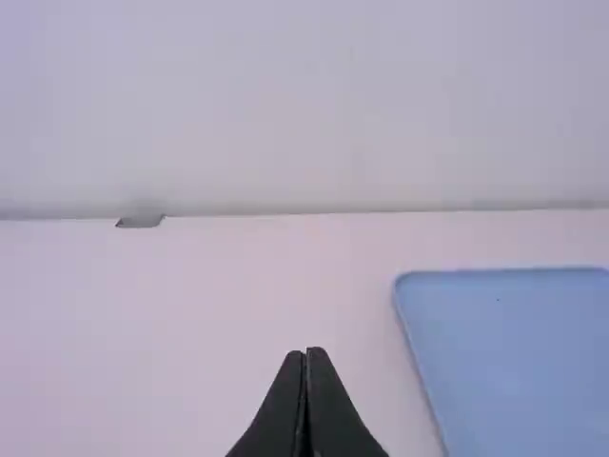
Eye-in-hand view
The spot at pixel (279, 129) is 123 mm above the table.
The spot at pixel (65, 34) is 250 mm above the table.
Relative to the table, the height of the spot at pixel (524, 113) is 145 mm.
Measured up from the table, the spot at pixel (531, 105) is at 156 mm.
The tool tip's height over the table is 198 mm.
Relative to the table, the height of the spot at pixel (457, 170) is 58 mm.
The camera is 277 mm above the table.
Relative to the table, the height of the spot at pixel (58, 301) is 0 mm.
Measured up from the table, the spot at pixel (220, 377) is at 0 mm.
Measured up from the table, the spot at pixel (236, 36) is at 246 mm.
